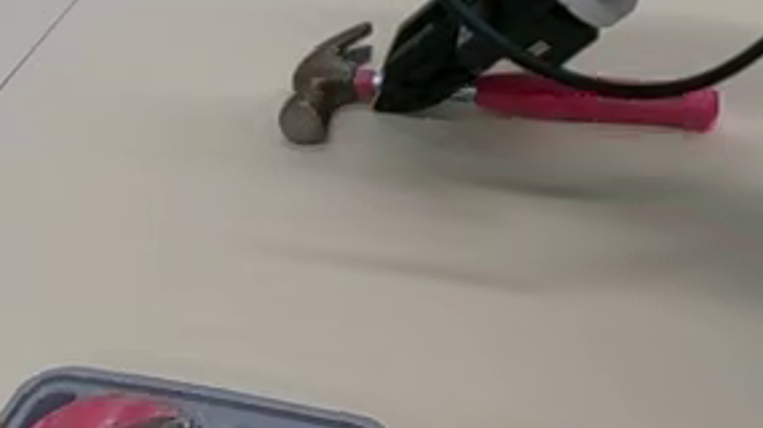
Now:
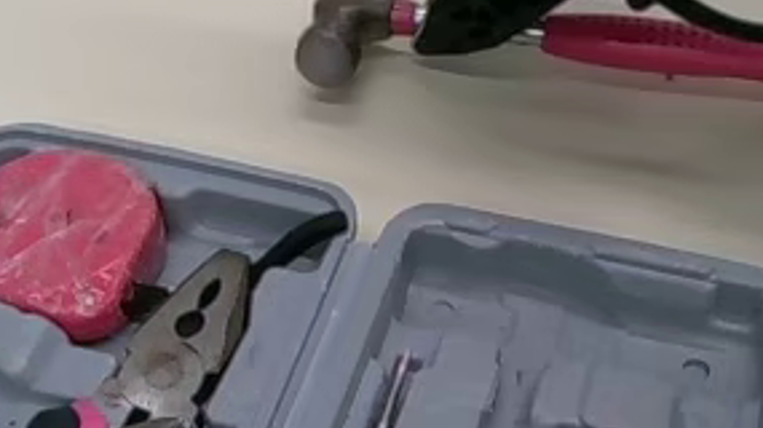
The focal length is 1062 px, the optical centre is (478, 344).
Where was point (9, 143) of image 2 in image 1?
[54, 388]
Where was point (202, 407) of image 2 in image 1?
out of view
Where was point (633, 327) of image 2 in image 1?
out of view
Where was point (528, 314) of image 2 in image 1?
out of view
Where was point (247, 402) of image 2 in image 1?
out of view
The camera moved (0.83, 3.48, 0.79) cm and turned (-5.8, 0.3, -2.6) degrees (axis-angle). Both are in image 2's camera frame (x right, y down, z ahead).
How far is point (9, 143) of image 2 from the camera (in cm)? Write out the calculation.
Match in image 1: (54, 388)
Lens distortion: small
Without the rotation = (54, 388) rotated by (5.8, -0.3, 2.6) degrees = (48, 261)
Disparity in y = 261 - 143 = 118 px
Pixels from centre = 261 - 344 = -83 px
Depth = (focal length * move down - pixels from centre * move ahead) / disparity = (1062 * 3.48 - (-83) * 0.79) / 118 = (3695.76 - (-65.57)) / 118 = 3761.33 / 118 = 31.9 cm
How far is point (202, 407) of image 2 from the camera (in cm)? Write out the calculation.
Match in image 1: out of view, so can't triangulate
Depth: about 26.5 cm
